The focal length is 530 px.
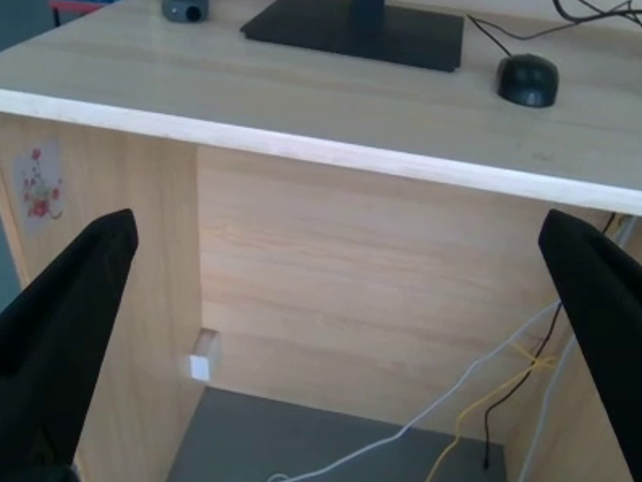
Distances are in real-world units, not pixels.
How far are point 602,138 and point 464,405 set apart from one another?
33.02 inches

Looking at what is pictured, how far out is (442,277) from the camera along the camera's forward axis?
0.94 metres

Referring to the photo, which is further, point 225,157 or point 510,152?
point 225,157

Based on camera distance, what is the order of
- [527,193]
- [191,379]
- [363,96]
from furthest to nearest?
[191,379] > [363,96] > [527,193]

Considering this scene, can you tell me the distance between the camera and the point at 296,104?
0.41 metres

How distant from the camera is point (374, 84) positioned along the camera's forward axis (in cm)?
45.6

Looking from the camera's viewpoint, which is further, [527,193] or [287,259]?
[287,259]

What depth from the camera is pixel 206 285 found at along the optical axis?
1032mm

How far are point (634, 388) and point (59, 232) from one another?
568 millimetres

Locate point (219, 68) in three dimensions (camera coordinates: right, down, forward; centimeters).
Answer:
(-9.0, -15.0, 45.5)

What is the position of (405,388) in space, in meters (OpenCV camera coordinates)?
(0.180, 0.322, 1.135)

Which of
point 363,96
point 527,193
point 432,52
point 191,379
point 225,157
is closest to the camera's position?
point 527,193

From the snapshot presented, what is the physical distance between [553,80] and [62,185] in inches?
19.09

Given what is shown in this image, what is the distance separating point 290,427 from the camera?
114.3 centimetres

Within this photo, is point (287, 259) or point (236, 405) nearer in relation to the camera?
point (287, 259)

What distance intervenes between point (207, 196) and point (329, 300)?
0.998 ft

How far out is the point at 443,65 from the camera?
50.1 centimetres

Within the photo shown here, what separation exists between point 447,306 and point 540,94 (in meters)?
0.58

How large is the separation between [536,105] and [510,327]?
24.28 inches

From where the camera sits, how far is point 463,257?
0.91m

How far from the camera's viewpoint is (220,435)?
44.09 inches

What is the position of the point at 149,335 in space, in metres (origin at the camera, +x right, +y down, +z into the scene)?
(-0.277, 0.153, 0.829)

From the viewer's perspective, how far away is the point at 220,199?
905mm
